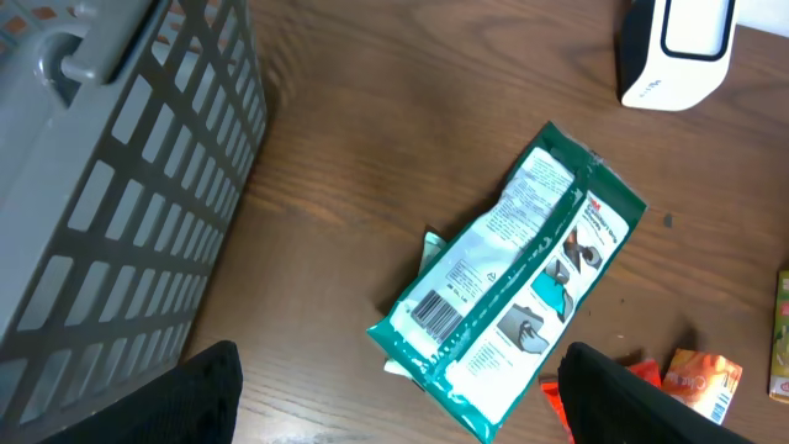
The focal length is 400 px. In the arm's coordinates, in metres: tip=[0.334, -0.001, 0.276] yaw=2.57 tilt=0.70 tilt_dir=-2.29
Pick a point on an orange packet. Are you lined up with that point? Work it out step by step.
Orange packet: at (703, 379)
Going straight down, the gripper lands at: (356, 328)
Gap right in the picture ≈ 0.304 m
Gap up in the picture ≈ -0.041 m
Picture right, in the arm's axes = (cos(yaw), sin(yaw)) = (cos(2.57), sin(2.57)) = (-0.841, 0.541)
Picture up, in the arm's axes = (-sin(yaw), cos(yaw)) = (-0.541, -0.841)
Move = gap right × picture right + gap up × picture up = 0.304 × (-0.841, 0.541) + (-0.041) × (-0.541, -0.841) = (-0.233, 0.199) m
Goal = tip + move = (0.334, -0.001) + (-0.233, 0.199) = (0.101, 0.198) m
Distance to move = √((-0.233)² + 0.199²) = 0.306 m
Lined up (within 0.02 m)? 0.306 ≥ 0.02, so no
